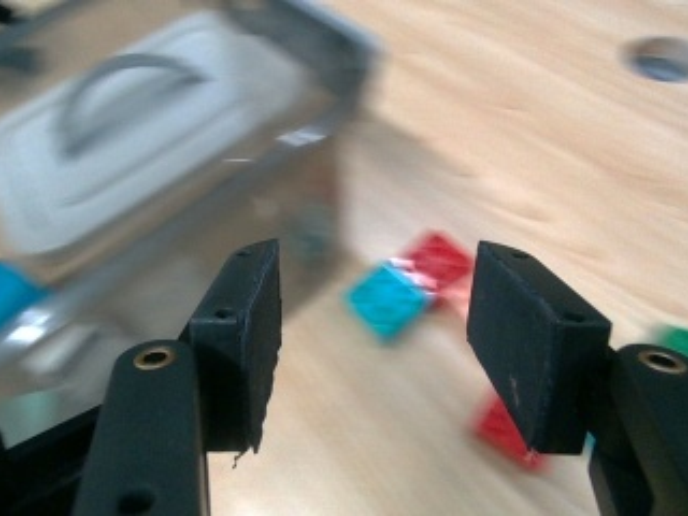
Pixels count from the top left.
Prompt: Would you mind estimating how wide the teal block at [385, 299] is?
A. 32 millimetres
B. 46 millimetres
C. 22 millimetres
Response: A

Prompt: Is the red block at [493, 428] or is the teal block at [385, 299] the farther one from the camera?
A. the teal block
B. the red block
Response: A

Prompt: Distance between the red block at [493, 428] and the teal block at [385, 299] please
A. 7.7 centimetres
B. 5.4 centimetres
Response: A

